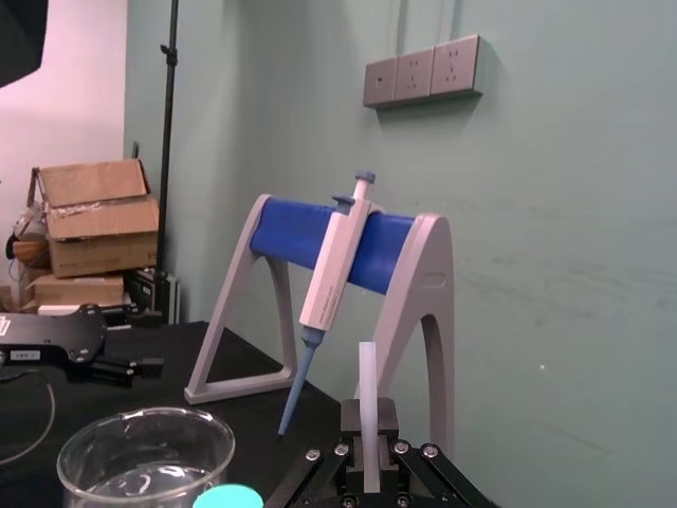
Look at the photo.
### Which of these is closer to the viewer: the spot at pixel 110,149 or the spot at pixel 32,40?
a: the spot at pixel 32,40 b: the spot at pixel 110,149
a

### Which of these is closer to the viewer: the spot at pixel 493,229 or the spot at pixel 406,369?
a: the spot at pixel 493,229 b: the spot at pixel 406,369
a

### Which of these is closer to the viewer: the spot at pixel 614,419 or the spot at pixel 325,88?
a: the spot at pixel 614,419 b: the spot at pixel 325,88
a

